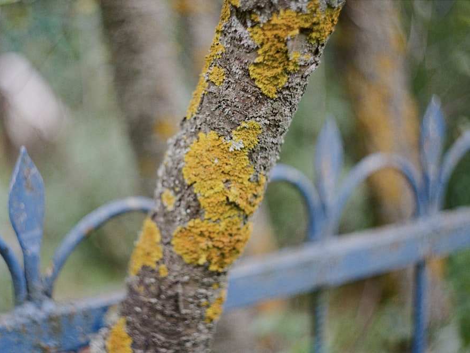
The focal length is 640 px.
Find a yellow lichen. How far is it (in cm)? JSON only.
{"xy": [220, 197], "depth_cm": 45.7}
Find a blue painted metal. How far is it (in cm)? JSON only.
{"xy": [27, 218], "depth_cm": 53.8}
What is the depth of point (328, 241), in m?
0.705
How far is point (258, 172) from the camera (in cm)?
45.8
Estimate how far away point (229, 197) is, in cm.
45.7
